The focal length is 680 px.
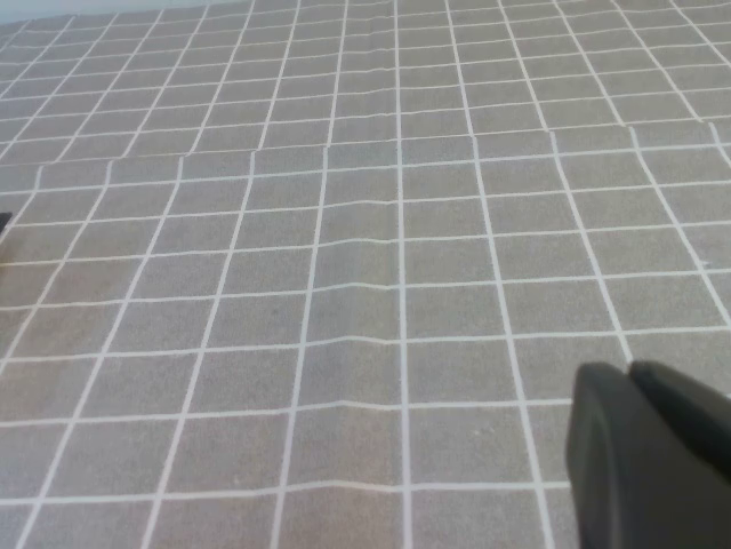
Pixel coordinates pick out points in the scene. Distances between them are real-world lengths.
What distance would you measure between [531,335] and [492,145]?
181mm

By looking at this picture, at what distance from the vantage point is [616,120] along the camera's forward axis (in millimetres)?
473

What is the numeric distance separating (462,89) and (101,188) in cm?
27.5

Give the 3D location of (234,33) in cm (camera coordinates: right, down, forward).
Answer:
(-11.7, -23.9, 66.6)

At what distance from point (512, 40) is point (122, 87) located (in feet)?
1.10

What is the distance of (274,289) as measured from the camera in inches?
14.31

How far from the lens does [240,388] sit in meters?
0.31

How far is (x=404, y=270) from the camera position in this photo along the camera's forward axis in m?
0.37

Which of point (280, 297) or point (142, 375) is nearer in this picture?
point (142, 375)

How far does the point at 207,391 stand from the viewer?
1.021 ft

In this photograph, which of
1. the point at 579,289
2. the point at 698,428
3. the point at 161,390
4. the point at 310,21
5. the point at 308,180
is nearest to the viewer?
the point at 698,428

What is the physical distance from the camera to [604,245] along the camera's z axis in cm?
37.0

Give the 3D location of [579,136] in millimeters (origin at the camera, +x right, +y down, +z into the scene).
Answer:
(149, -97, 461)

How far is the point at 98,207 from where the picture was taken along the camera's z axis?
439 mm

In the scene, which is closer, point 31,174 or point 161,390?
point 161,390

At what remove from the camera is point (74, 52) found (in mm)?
663

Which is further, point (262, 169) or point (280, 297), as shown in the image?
point (262, 169)

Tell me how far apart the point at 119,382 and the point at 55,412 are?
29 millimetres

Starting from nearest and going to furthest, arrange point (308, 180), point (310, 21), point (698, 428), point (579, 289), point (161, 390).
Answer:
point (698, 428) → point (161, 390) → point (579, 289) → point (308, 180) → point (310, 21)

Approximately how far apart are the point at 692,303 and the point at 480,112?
22.6 centimetres

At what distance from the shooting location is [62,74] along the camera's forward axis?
24.32 inches

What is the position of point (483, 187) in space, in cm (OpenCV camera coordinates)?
(7.9, -5.9, 42.3)
